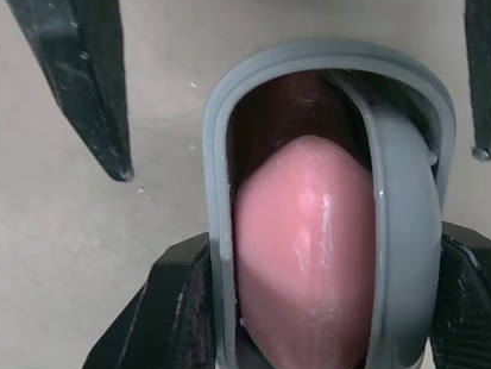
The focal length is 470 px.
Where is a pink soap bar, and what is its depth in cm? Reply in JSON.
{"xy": [304, 208], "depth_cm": 6.9}
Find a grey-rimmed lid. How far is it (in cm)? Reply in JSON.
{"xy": [404, 105], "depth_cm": 8.1}
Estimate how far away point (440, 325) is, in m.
0.081
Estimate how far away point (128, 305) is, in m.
0.069
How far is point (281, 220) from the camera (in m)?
0.071
